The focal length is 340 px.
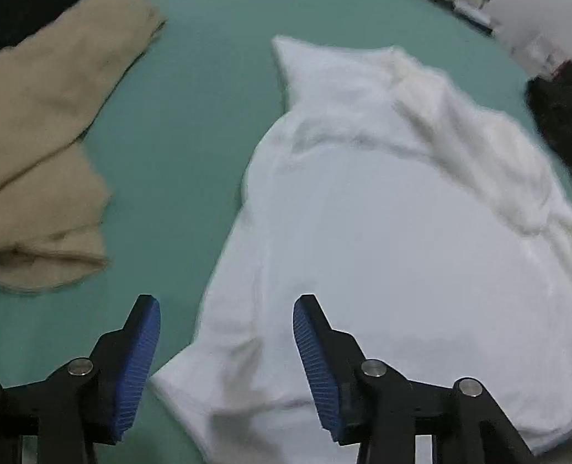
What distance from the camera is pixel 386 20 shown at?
1.891ft

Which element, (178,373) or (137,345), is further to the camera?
(178,373)

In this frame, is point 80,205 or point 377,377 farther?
point 80,205

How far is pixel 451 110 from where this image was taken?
322mm

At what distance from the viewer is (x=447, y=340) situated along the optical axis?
0.205m

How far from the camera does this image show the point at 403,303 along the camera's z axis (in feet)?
0.681

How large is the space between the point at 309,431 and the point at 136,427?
0.085 metres

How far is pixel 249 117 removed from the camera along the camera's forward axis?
0.261m

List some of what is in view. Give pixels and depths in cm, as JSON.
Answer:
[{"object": "large white garment", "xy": [408, 239], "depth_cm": 23.9}, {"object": "green bedsheet", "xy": [187, 118], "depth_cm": 23.7}]

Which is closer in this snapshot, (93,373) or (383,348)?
(93,373)

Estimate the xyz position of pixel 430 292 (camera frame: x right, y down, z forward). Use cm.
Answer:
(10.2, 4.2, 22.1)

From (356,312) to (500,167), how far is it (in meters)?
0.331

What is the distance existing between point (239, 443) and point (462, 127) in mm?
360

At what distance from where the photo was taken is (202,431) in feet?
0.449

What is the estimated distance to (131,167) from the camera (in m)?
0.198

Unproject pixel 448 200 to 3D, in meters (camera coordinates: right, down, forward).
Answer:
(0.150, -0.026, 0.286)

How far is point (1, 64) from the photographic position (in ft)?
0.417

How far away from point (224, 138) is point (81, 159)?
4.14 inches
